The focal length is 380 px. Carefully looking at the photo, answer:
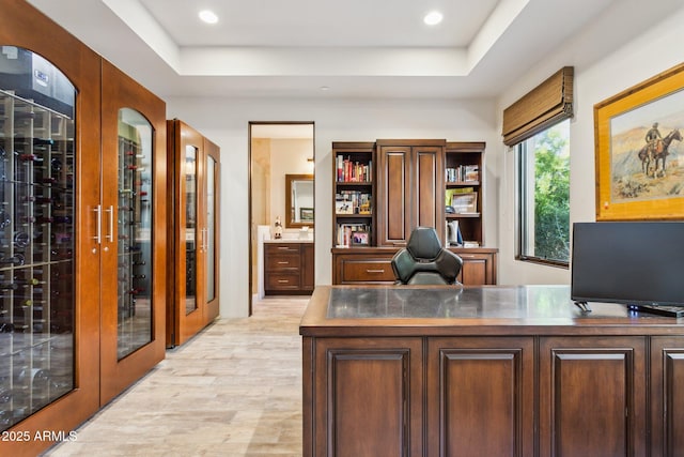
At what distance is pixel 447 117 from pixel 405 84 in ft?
2.83

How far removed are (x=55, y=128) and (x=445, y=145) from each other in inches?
144

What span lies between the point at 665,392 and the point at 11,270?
2.88 m

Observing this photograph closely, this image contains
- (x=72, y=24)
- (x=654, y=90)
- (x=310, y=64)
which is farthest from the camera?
(x=310, y=64)

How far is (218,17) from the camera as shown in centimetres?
349

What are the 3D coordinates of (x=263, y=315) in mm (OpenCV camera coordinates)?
(-1031, 1136, 4977)

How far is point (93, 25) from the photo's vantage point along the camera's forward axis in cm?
304

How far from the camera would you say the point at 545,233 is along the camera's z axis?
12.5 feet

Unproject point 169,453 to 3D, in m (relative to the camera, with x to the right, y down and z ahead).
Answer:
(-0.88, 1.15, 1.94)

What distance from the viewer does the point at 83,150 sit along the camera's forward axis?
2.15 m

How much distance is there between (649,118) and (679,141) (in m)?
0.27

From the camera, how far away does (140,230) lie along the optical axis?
9.75 ft

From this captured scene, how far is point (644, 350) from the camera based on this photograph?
1.47 metres

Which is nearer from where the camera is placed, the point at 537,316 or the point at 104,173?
the point at 537,316

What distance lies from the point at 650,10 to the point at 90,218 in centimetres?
364

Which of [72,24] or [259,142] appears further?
[259,142]

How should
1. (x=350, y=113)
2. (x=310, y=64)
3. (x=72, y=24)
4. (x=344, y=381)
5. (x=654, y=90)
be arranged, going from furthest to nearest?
(x=350, y=113), (x=310, y=64), (x=72, y=24), (x=654, y=90), (x=344, y=381)

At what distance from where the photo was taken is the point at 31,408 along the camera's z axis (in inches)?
72.7

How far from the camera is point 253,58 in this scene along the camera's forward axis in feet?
13.3

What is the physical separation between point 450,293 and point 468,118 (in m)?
3.35

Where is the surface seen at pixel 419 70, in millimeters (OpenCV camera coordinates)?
(832, -1698, 4070)

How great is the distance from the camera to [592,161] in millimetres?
2945
